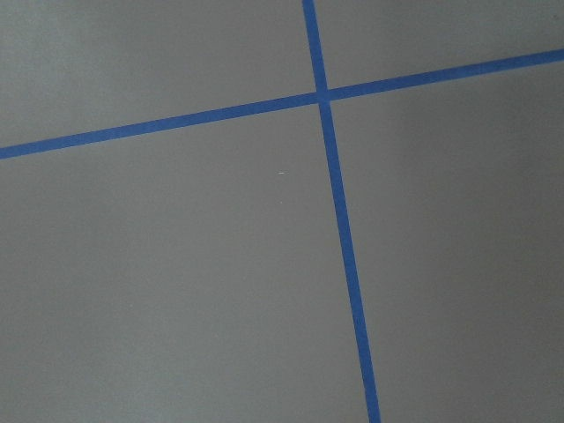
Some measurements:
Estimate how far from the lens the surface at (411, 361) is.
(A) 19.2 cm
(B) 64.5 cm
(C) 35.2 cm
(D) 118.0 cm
(C)
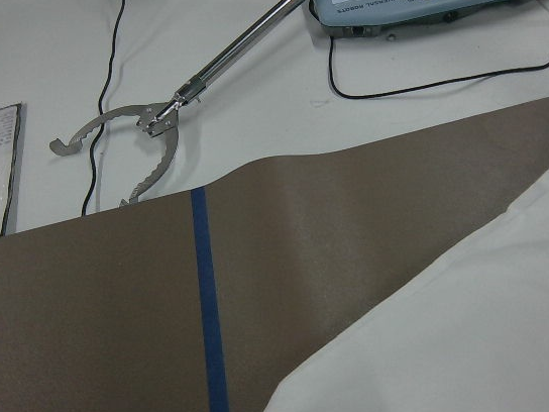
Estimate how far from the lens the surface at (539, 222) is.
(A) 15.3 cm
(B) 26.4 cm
(B)
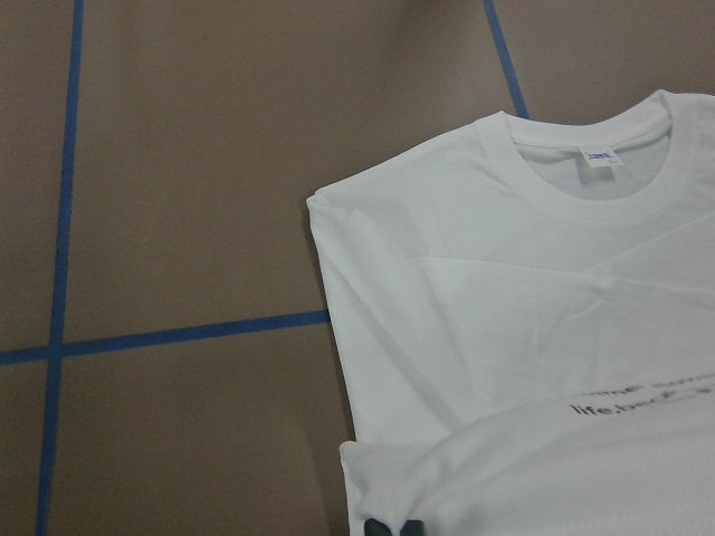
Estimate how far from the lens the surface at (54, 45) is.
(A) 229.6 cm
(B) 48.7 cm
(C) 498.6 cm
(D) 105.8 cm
(B)
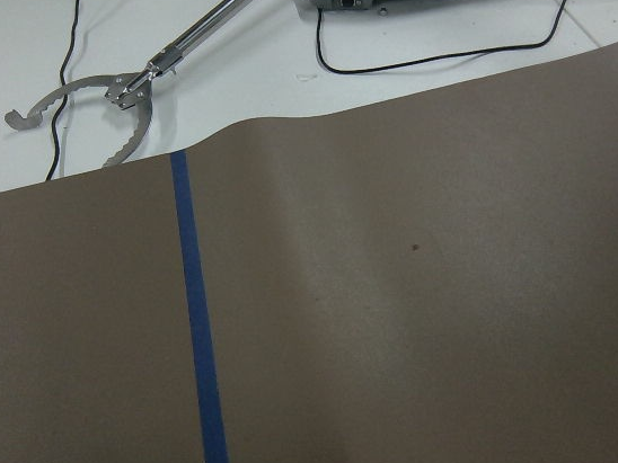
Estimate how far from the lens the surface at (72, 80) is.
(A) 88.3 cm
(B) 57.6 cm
(B)
